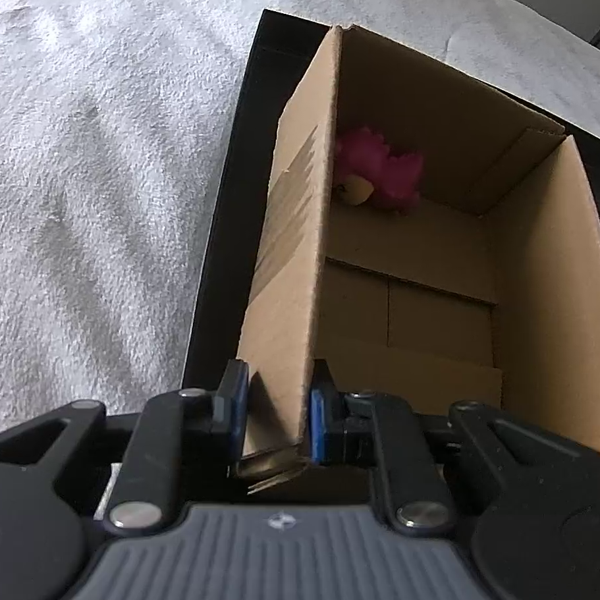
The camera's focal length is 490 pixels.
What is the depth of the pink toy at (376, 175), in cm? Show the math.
Actual span: about 4.1 cm
Edges: (373, 205), (381, 135)
Span in pixels = sqrt((381 - 373)^2 + (205 - 135)^2) = 70 px
Distance = focal length * actual span / span in pixels = 490 * 4.1 / 70 = 28.7 cm
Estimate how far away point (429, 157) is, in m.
0.28
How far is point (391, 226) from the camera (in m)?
0.29
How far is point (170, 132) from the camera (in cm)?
30.2
